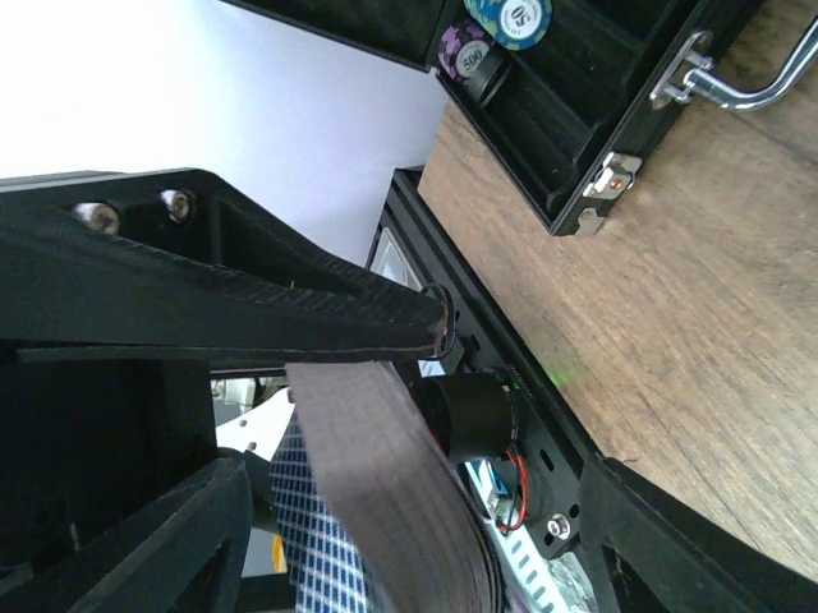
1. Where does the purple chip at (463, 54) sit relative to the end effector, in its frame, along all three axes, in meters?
0.036 m right; 0.085 m up; 0.339 m forward
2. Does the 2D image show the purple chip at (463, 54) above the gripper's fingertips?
yes
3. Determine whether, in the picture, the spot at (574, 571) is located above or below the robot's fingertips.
below
